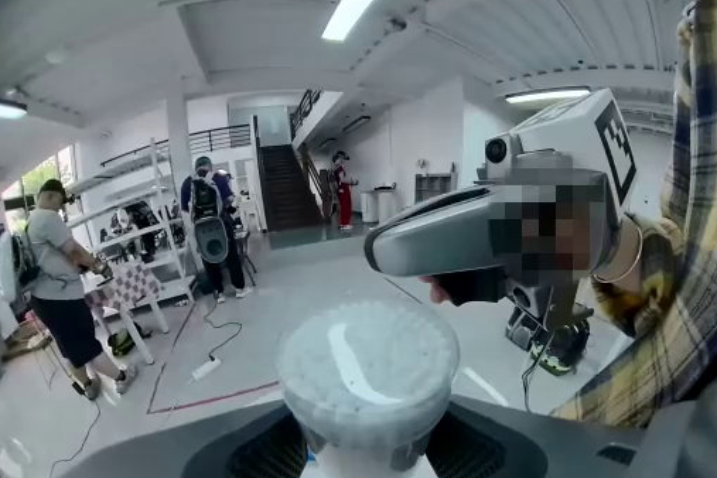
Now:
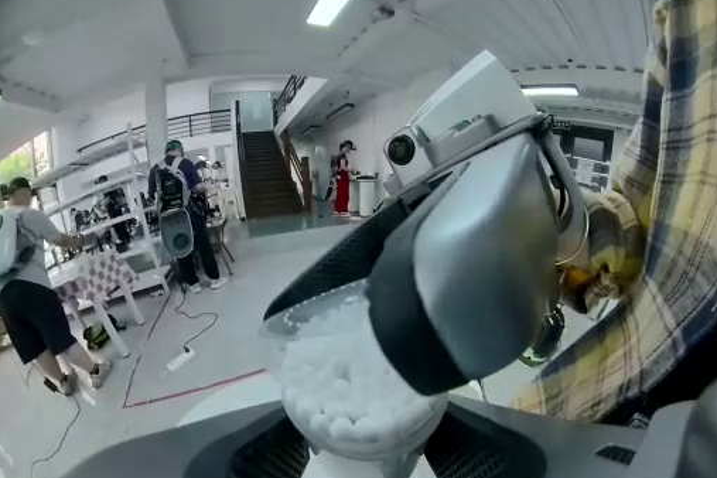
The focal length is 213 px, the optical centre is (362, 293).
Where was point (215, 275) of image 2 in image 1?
[241, 284]
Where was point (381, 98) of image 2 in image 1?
[396, 109]
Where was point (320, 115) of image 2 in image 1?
[336, 128]
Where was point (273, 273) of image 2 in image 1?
[295, 284]
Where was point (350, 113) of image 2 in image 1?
[366, 126]
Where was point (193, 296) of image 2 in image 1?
[217, 305]
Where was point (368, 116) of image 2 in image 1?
[384, 128]
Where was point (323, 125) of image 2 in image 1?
[340, 137]
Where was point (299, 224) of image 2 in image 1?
[319, 235]
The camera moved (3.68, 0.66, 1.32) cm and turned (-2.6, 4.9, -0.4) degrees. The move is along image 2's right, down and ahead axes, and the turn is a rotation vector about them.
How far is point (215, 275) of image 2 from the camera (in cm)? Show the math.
In image 1: (241, 284)
Lens distortion: too large to triangulate
Depth ≈ 218.3 cm
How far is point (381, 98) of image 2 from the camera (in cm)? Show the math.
In image 1: (396, 109)
Lens distortion: too large to triangulate
Depth ≈ 319.4 cm
